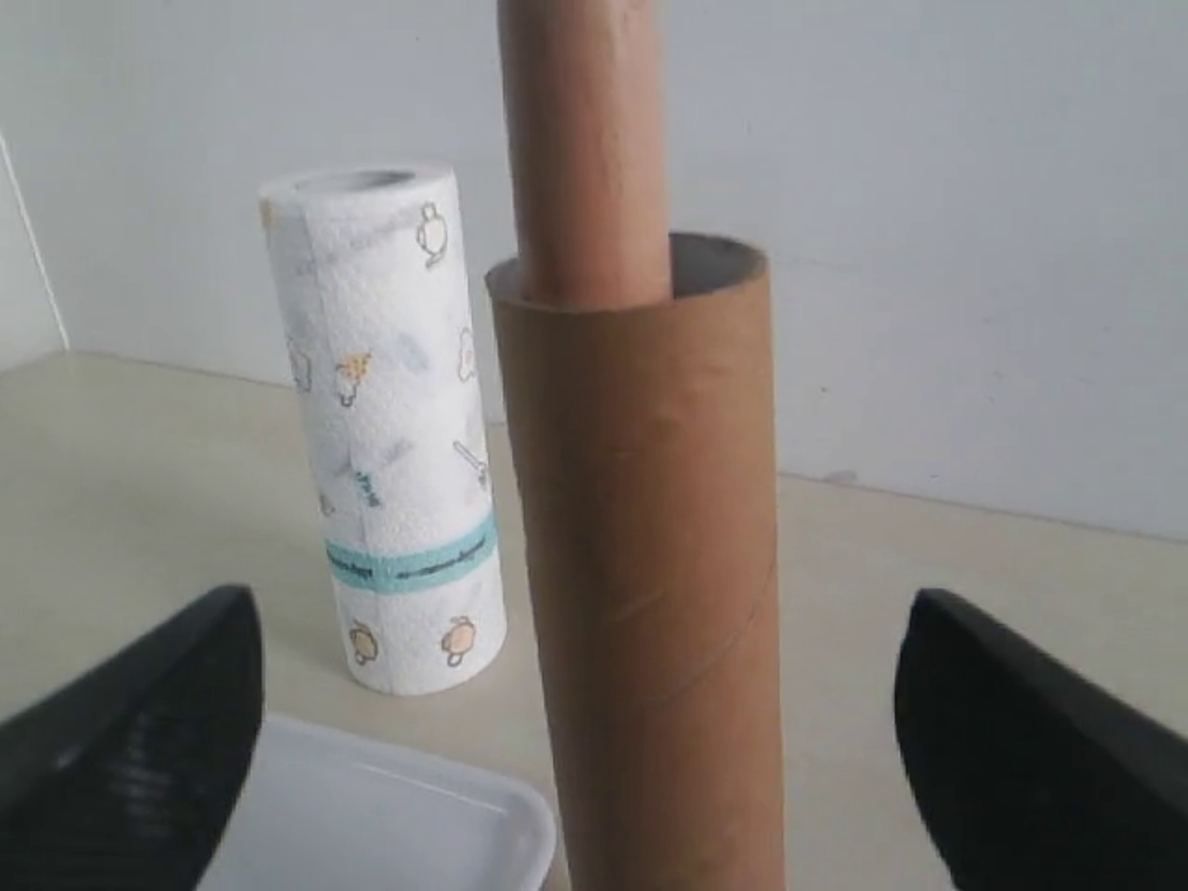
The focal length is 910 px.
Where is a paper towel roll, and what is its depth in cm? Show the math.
Pixel: (387, 418)
Opposite edges: (356, 171), (416, 695)
Apparent size = sqrt((416 - 356)^2 + (695 - 171)^2) = 527 px
Real size ≈ 24.9 cm
Depth = focal length * real size / apparent size = 910 * 24.9 / 527 = 43.0 cm
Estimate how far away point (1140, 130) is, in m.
0.444
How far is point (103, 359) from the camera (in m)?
0.942
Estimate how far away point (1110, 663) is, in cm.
42.8
